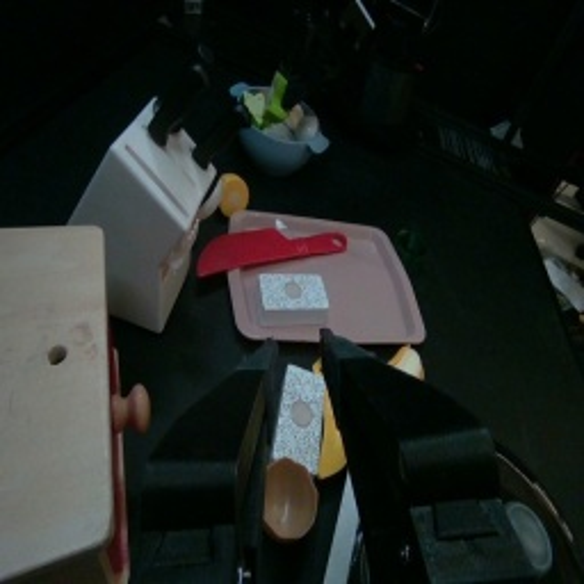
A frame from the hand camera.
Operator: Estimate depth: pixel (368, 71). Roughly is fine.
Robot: I'd estimate 25 inches.
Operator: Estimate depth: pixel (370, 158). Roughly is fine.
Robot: I'd estimate 25 inches.
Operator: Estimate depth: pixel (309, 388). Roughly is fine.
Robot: I'd estimate 13 inches.
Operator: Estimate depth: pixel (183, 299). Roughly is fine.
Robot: I'd estimate 14 inches.
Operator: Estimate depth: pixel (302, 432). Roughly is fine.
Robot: I'd estimate 12 inches.
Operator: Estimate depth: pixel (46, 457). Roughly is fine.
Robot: I'd estimate 6 inches.
